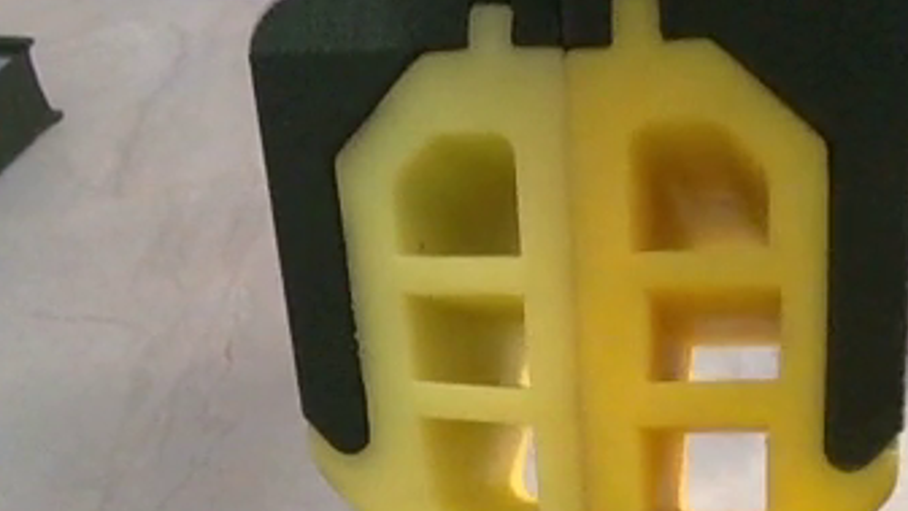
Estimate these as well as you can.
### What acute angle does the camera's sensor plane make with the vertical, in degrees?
About 37 deg.

